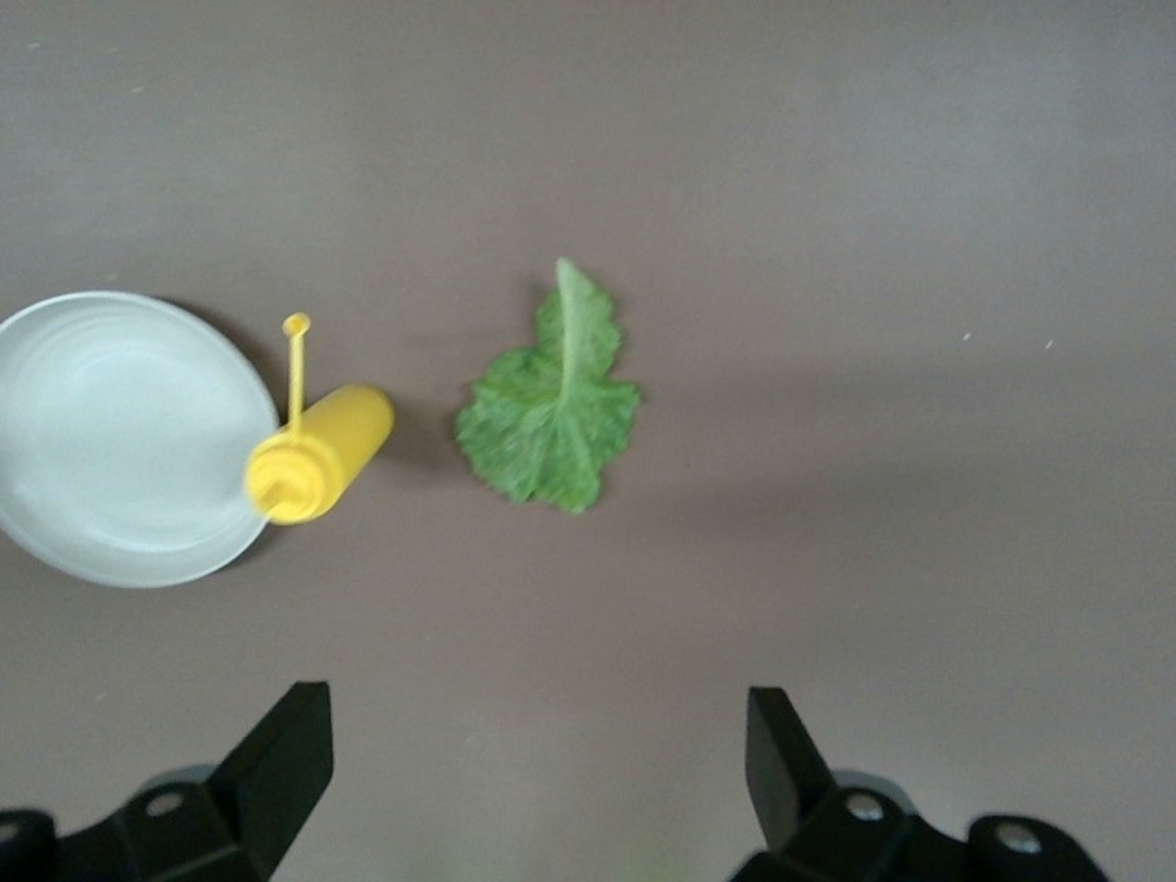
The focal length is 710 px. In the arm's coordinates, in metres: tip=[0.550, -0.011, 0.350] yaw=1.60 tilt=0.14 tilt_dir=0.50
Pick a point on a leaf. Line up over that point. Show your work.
Leaf: pixel (544, 421)
Where the gripper would land: (540, 420)
Offset right in the picture: about 0.003 m
Offset up in the picture: about -0.001 m
Picture right, in the arm's axes = (cos(yaw), sin(yaw)) = (cos(1.60), sin(1.60)) = (-0.029, 1.000)
Picture up, in the arm's axes = (-sin(yaw), cos(yaw)) = (-1.000, -0.029)
Move = offset right * picture right + offset up * picture up = 0.003 * (-0.029, 1.000) + (-0.001) * (-1.000, -0.029) = (0.001, 0.003) m
New position = tip + move = (0.550, -0.011) + (0.001, 0.003) = (0.551, -0.008) m
Length of the move = sqrt(0.001^2 + 0.003^2) = 0.003 m
Lined up to begin with (within 0.02 m)? 0.003 < 0.02, so yes
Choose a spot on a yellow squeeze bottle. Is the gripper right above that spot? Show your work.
Yellow squeeze bottle: pixel (300, 469)
Where the gripper would land: (540, 420)
Offset right in the picture: about -0.116 m
Offset up in the picture: about 0.005 m, ignoring height (the point only appears below the landing spot because of the viewpoint)
Picture right, in the arm's axes = (cos(yaw), sin(yaw)) = (cos(1.60), sin(1.60)) = (-0.029, 1.000)
Picture up, in the arm's axes = (-sin(yaw), cos(yaw)) = (-1.000, -0.029)
Move = offset right * picture right + offset up * picture up = -0.116 * (-0.029, 1.000) + 0.005 * (-1.000, -0.029) = (-0.002, -0.116) m
New position = tip + move = (0.550, -0.011) + (-0.002, -0.116) = (0.548, -0.127) m
Length of the move = sqrt((-0.002)^2 + (-0.116)^2) = 0.116 m
Lined up (within 0.02 m)? 0.116 >= 0.02, so no
